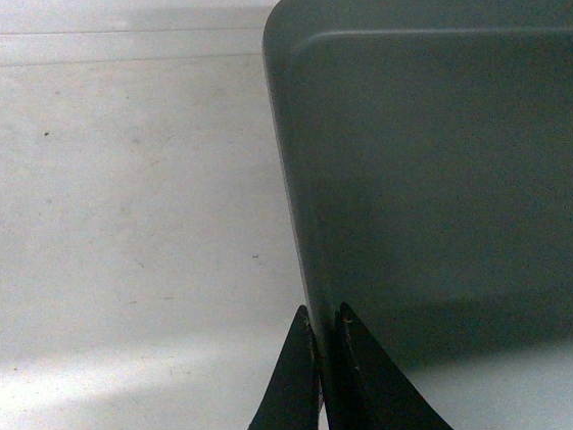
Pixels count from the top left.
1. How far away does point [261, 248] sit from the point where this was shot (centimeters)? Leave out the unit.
21.1
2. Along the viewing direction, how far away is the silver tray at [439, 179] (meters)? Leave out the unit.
0.128
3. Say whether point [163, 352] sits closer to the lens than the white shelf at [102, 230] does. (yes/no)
yes
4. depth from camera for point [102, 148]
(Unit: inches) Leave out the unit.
9.6
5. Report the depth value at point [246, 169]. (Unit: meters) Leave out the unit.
0.242
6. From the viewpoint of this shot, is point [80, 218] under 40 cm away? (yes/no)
yes
